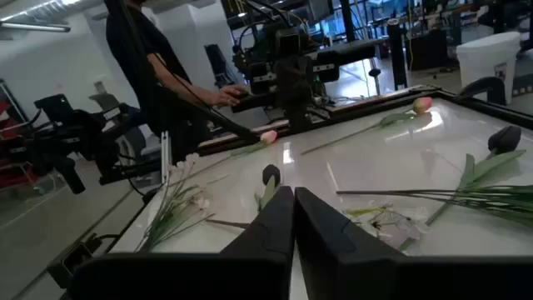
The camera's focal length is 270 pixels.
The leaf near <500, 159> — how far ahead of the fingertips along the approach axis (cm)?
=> 24.0cm forward.
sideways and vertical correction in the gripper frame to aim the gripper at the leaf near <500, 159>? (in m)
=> The gripper should go 0.302m to the right and 0.081m down.
